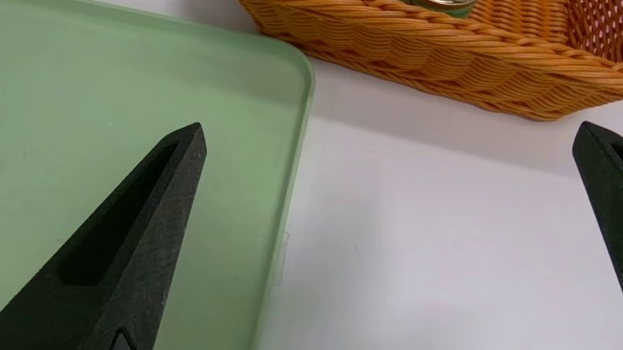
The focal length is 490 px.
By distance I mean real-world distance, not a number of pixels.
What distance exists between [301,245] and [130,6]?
21.3cm

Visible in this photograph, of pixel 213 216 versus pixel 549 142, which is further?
pixel 549 142

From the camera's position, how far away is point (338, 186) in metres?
0.29

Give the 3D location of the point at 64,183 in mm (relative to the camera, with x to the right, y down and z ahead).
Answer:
(-137, 4, 279)

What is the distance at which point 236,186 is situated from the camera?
28.7 cm

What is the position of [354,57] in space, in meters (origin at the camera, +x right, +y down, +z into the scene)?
(0.029, -0.078, 0.320)

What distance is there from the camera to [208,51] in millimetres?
330

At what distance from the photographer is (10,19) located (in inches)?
12.91

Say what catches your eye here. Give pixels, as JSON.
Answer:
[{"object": "orange basket", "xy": [431, 47]}]

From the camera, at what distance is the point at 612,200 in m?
0.10

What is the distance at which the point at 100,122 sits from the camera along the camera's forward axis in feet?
0.98

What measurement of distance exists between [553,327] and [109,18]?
0.34 meters

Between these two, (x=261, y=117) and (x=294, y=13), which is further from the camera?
(x=261, y=117)

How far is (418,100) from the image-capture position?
0.33 m

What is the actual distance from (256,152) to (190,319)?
0.10 m

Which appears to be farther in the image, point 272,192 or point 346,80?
point 346,80

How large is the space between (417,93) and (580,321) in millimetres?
173

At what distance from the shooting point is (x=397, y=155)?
308 mm
